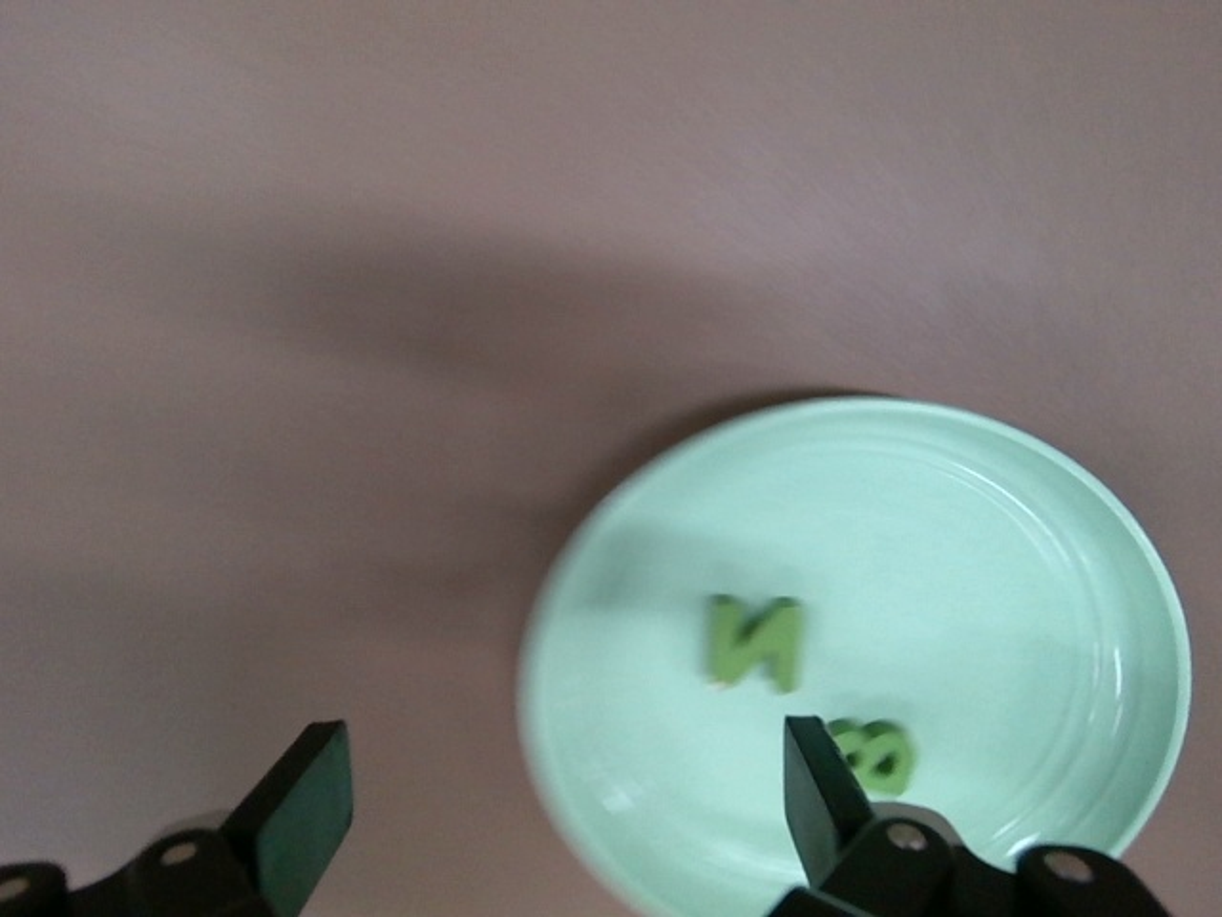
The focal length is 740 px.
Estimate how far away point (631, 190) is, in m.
0.215
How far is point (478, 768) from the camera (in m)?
0.272
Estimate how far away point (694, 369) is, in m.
0.228
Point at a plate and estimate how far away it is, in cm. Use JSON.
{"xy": [991, 572], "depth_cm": 23.4}
